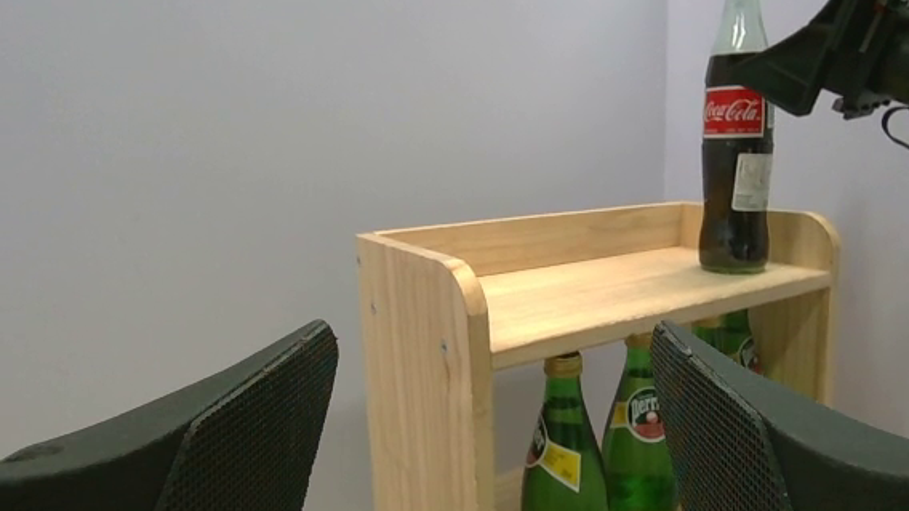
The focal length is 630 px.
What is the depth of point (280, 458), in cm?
11.7
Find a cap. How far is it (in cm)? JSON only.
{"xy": [567, 366], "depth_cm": 45.3}
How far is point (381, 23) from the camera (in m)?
0.659
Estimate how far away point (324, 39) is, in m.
0.626
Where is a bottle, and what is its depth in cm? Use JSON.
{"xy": [564, 506], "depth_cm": 45.3}
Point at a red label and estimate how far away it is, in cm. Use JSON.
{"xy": [733, 109], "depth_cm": 55.5}
